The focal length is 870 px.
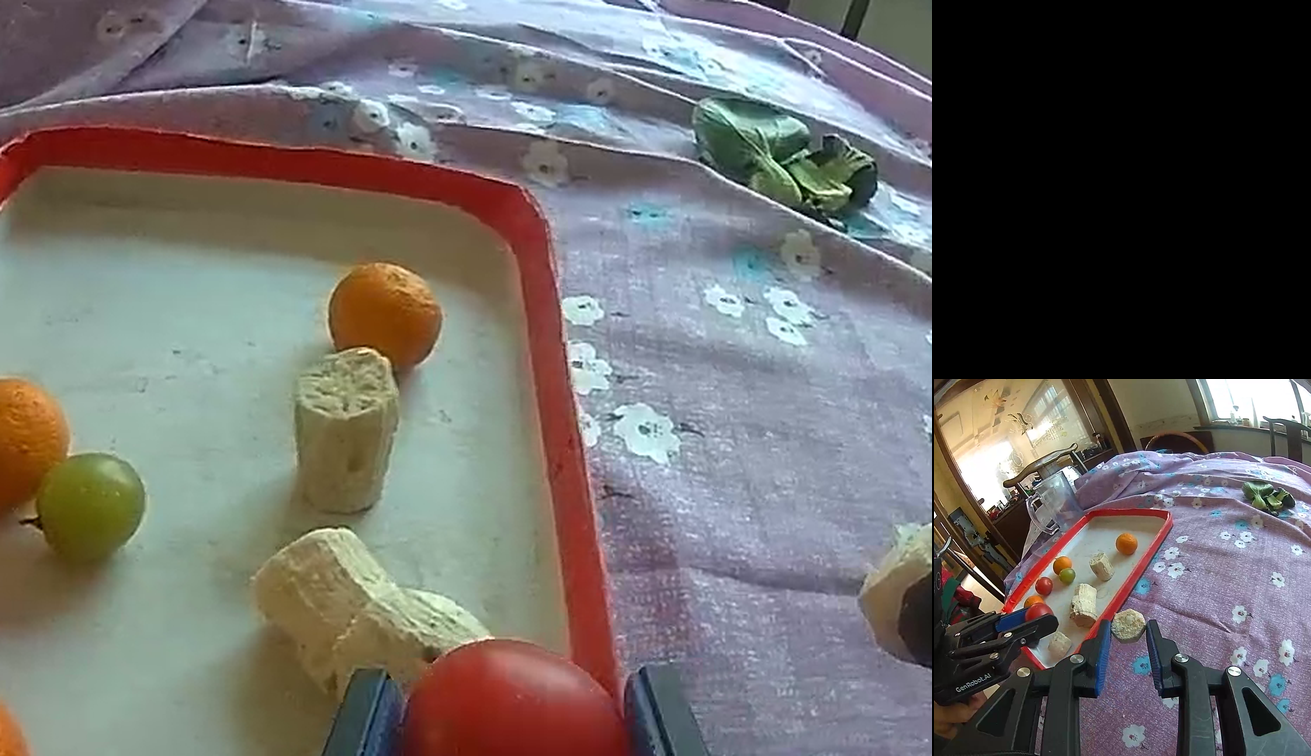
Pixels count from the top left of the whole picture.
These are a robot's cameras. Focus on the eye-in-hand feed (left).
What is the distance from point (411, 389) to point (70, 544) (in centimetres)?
11.9

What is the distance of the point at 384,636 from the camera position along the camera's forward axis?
16.4cm

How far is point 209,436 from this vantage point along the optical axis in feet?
0.790

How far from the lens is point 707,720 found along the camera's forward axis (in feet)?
0.645

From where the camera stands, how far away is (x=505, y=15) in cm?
63.4

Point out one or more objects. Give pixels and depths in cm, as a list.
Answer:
- purple flowered tablecloth (853, 424): 31.1 cm
- red tomato (512, 755): 9.9 cm
- green fruit (89, 506): 19.0 cm
- red-rimmed white tray (565, 411): 24.1 cm

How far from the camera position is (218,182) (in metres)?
0.323

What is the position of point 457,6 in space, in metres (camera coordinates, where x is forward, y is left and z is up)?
(0.639, 0.009, 0.294)

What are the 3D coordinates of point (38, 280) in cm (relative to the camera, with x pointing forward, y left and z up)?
(27.9, 15.0, 3.7)

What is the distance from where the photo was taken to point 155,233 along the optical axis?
12.17 inches

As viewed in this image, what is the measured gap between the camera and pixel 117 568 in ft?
0.656

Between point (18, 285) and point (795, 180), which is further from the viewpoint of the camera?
point (795, 180)

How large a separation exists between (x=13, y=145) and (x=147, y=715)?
23.0cm

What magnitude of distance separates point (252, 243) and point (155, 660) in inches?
6.81

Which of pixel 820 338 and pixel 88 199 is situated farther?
pixel 820 338

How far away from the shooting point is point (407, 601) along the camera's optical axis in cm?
17.0

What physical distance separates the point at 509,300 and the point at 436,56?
0.254 metres

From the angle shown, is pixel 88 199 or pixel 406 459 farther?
pixel 88 199
